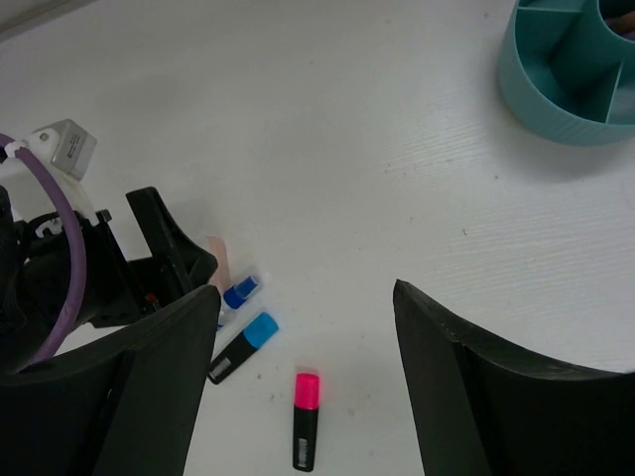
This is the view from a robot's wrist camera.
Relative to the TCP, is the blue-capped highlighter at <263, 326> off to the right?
No.
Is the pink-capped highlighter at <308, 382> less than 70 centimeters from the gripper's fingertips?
Yes.
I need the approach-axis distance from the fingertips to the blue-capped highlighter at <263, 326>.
12.1 centimeters.
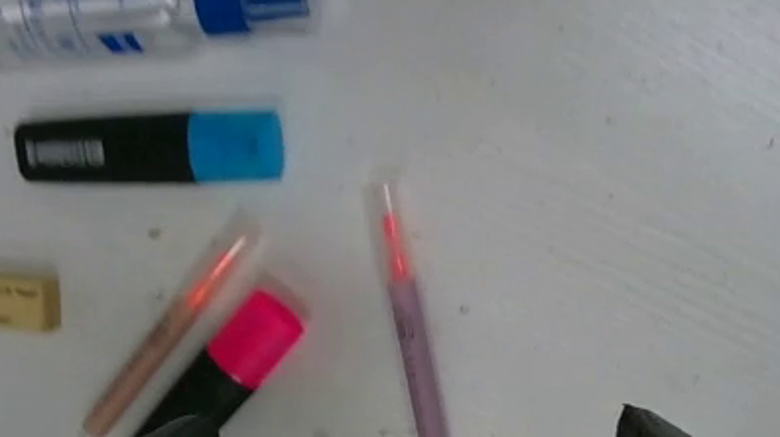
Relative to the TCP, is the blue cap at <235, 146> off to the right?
No.
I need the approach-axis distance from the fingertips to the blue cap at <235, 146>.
15.5 centimeters.
